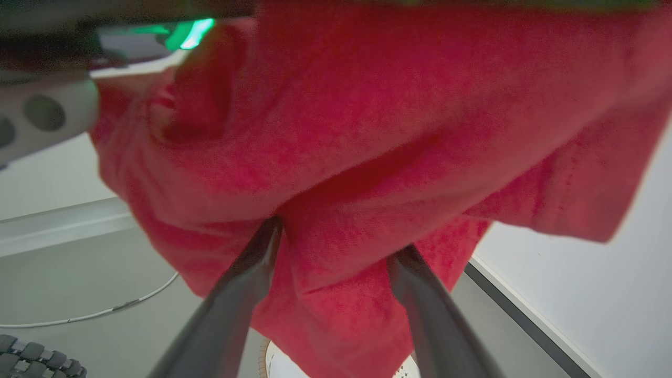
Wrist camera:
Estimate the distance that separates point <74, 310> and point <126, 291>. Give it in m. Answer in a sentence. I get 0.100 m.
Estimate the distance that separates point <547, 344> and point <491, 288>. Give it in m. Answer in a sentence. I get 0.175 m.
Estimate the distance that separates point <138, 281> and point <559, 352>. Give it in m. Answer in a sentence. I get 1.040 m.
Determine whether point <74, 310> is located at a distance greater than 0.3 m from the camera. Yes.
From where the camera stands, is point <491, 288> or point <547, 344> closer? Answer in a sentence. That's point <547, 344>.
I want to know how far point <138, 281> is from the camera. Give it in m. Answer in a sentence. That's 0.632 m.
